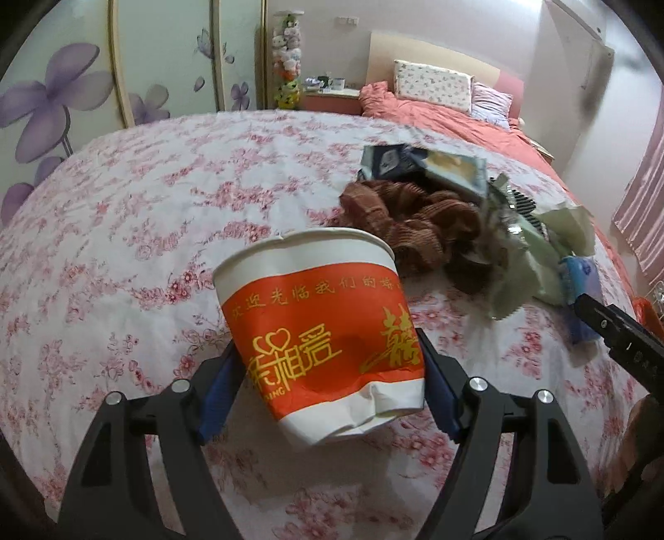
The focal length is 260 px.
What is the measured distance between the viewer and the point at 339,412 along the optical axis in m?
0.08

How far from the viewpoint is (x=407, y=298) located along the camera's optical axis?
0.15m

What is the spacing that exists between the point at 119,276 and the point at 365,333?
0.18m

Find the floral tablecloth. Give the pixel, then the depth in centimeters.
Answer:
(124, 233), 17.2 centimeters

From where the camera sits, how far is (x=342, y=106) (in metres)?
1.66

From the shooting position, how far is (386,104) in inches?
52.00

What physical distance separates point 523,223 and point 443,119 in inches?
63.07

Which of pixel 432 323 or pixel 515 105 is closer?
pixel 432 323

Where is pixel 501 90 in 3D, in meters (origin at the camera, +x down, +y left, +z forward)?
(-1.621, -1.533, 1.456)

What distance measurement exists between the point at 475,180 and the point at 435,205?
54 millimetres

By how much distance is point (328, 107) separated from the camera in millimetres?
1682

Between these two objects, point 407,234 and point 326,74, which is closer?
point 407,234

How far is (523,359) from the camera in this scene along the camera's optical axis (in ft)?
0.42

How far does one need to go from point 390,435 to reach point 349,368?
0.165 ft

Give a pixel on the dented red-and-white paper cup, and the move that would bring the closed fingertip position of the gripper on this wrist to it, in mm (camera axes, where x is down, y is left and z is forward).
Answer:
(320,327), offset (-14, 4, -39)

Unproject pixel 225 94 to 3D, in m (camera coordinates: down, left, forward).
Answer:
(-1.105, 0.658, 1.212)

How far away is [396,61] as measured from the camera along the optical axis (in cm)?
143.3

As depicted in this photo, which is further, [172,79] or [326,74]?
[326,74]

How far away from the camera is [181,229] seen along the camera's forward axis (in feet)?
0.59
